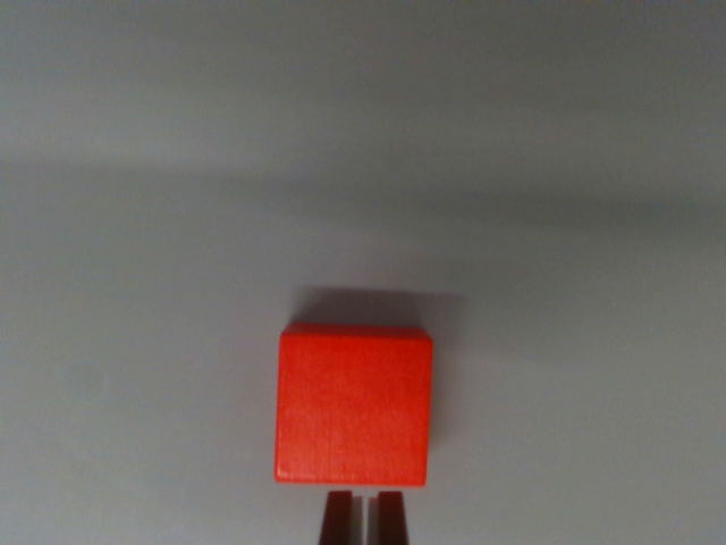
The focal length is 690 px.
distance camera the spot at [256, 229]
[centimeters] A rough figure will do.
The depth is 21 cm.
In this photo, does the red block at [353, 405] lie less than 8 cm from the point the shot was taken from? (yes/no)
no
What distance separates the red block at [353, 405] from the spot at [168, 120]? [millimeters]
Best guess: 102 mm.
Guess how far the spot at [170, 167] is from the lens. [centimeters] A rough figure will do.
About 21 cm from the camera.
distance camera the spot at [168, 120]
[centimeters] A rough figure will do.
21 cm.
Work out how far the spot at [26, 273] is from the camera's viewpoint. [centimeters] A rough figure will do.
22 cm from the camera.
